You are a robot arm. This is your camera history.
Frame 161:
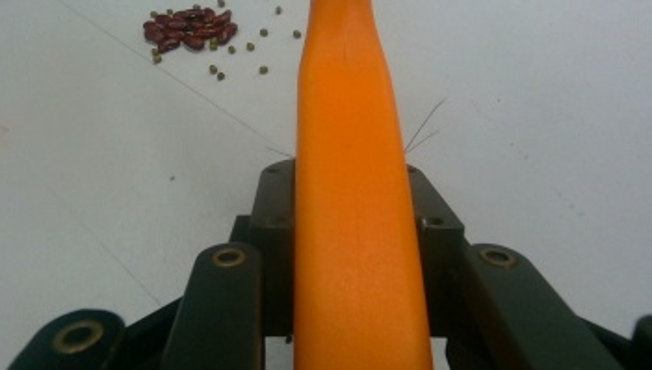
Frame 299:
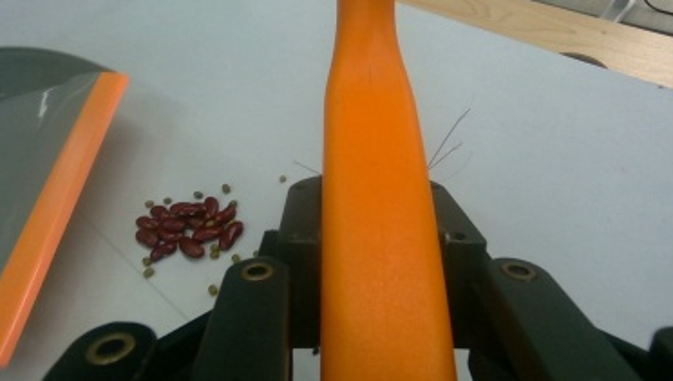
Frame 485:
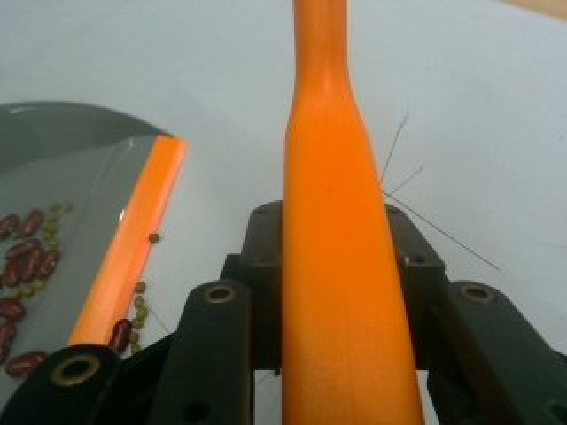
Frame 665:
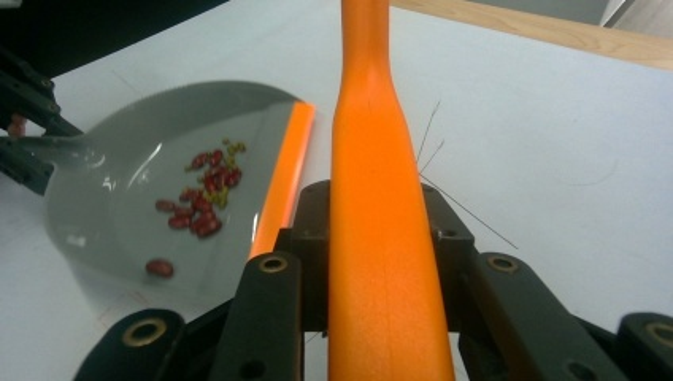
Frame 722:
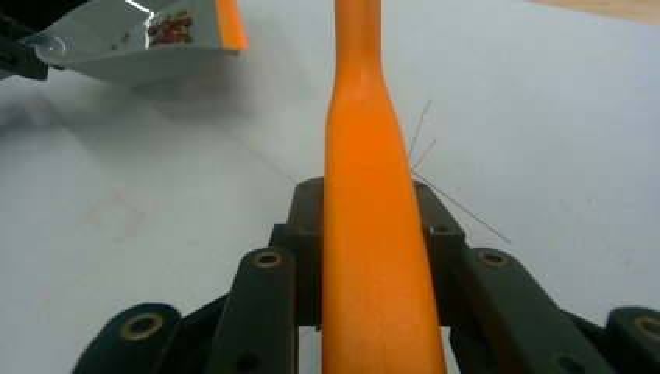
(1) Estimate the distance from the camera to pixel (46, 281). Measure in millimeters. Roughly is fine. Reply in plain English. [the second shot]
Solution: The camera is separated from pixel (46, 281) by 207 mm.
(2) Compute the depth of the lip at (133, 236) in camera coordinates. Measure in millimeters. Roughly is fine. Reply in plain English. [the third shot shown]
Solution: The camera is separated from the lip at (133, 236) by 186 mm.
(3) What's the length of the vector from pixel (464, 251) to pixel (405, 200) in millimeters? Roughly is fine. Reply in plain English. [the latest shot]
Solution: As the crow flies, pixel (464, 251) to pixel (405, 200) is 18 mm.
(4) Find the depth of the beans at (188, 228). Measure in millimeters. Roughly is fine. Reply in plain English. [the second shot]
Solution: The beans at (188, 228) have a depth from the camera of 218 mm.
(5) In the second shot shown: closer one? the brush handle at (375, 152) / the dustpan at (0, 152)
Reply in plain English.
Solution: Between the brush handle at (375, 152) and the dustpan at (0, 152), the one closer to the camera is the brush handle.
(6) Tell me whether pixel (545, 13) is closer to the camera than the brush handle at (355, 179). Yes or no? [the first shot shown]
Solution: No.
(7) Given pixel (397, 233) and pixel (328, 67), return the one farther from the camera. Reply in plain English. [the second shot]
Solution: Depth comparison of pixel (397, 233) and pixel (328, 67): the farther is pixel (328, 67).
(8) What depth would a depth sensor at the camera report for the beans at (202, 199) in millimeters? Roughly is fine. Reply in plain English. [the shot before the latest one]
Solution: In camera coordinates, the beans at (202, 199) have a depth of 246 mm.
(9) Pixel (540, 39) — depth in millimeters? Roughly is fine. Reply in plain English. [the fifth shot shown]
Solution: Pixel (540, 39) has a depth from the camera of 289 mm.
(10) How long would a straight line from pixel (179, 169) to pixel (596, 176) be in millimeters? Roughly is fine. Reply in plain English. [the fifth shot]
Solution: The segment joining pixel (179, 169) and pixel (596, 176) has a length of 277 mm.
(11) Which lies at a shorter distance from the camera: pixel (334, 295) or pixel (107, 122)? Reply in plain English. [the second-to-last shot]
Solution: Checking pixel (334, 295) against pixel (107, 122), the one with less depth is pixel (334, 295).
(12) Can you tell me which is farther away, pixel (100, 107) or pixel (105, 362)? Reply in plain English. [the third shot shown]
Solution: Depth comparison of pixel (100, 107) and pixel (105, 362): the farther is pixel (100, 107).
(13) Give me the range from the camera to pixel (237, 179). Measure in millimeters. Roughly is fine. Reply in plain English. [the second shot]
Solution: The distance from the camera to pixel (237, 179) is 239 mm.
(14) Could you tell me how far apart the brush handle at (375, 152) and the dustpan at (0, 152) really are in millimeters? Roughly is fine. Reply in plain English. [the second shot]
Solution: In the real scene, the brush handle at (375, 152) and the dustpan at (0, 152) are separated by 297 mm, point to point.
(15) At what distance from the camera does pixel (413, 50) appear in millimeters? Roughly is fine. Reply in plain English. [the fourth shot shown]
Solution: Judging by eye, pixel (413, 50) is 347 mm from the camera.
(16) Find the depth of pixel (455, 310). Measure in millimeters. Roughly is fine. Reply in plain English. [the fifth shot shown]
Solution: Measured from the camera, pixel (455, 310) is 75 mm away.
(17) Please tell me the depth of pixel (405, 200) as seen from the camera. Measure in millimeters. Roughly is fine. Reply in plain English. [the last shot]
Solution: Along the camera's viewing axis, pixel (405, 200) is 82 mm out.
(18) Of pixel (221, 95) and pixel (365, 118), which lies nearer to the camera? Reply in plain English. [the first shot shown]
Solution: Comparing how far pixel (221, 95) and pixel (365, 118) are from the camera, the nearer is pixel (365, 118).
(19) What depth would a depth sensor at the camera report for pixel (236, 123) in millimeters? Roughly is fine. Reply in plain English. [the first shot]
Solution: Looking through the camera, pixel (236, 123) is about 218 mm away.
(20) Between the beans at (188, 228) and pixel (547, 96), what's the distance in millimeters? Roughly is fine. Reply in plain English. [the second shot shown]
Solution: The straight-line distance between the beans at (188, 228) and pixel (547, 96) is 245 mm.
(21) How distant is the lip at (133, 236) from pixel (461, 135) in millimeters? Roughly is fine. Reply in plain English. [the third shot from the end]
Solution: The direct distance between pixel (461, 135) and the lip at (133, 236) works out to 175 mm.
